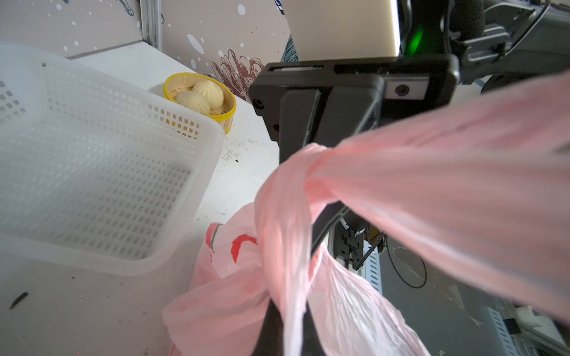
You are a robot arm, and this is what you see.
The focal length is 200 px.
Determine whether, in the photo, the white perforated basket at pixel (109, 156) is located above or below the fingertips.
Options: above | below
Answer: above
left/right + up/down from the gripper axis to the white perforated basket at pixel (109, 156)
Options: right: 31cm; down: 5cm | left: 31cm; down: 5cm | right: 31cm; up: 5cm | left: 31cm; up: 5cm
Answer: left: 31cm; down: 5cm
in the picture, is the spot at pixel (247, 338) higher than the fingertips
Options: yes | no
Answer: no
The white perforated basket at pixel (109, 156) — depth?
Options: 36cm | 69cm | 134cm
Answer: 36cm
